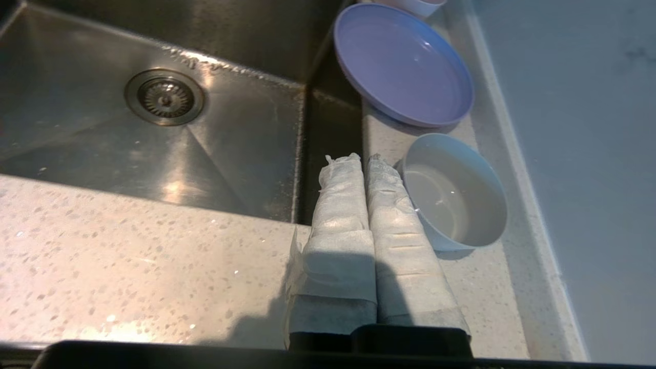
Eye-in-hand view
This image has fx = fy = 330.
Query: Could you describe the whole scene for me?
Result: A stainless steel sink with a round drain is set into a pale speckled countertop. Beside it are a purple plate, a light blue bowl and part of another dish at the top edge. Two gripper fingers wrapped in whitish material reach in from the bottom of the view.
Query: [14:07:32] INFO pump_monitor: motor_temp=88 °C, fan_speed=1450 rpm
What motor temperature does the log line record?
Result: 88 °C
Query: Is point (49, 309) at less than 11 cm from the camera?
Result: No.
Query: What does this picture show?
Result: It shows a gripper with two white-wrapped fingers over a speckled counter, next to a metal sink and some pastel-coloured dishware.
